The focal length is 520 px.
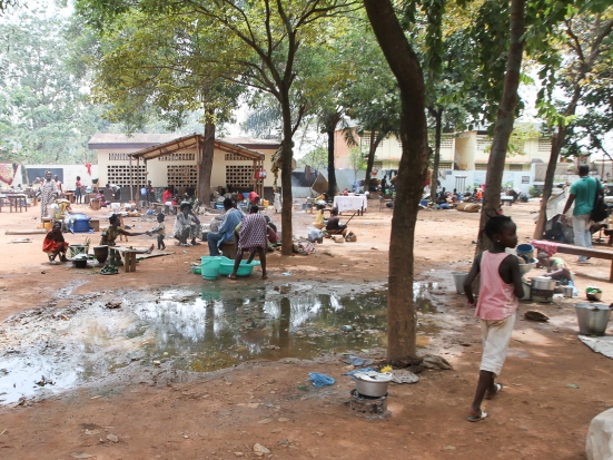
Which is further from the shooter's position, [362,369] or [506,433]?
[362,369]

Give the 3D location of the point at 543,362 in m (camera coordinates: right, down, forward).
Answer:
(2.40, 1.34, 5.35)

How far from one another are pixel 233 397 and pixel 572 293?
19.9 feet

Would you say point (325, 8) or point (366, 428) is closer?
point (366, 428)

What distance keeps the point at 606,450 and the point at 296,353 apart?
11.2 ft

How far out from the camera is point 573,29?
1484 cm

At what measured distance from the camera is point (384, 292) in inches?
349

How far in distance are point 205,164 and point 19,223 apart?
850cm

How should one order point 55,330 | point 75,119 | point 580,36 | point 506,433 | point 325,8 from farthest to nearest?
point 75,119 > point 580,36 > point 325,8 > point 55,330 > point 506,433

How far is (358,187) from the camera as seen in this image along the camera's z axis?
1297 inches

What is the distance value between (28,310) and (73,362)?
2.52 metres

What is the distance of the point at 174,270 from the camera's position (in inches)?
421

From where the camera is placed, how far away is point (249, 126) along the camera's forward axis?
152ft

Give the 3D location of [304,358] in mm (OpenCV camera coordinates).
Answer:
(-24, 1371, 5625)

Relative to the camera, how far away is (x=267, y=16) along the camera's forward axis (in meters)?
10.3

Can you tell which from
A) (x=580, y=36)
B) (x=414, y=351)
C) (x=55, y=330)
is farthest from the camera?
(x=580, y=36)

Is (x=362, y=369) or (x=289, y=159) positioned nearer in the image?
(x=362, y=369)

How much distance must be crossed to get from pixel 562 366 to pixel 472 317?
6.41 ft

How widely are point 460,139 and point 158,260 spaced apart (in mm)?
38134

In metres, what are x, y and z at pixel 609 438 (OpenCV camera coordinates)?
(1.65, 1.14, 2.89)

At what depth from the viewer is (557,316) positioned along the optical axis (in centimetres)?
713

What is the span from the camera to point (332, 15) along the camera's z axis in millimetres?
10703

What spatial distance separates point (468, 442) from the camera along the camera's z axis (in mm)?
3625
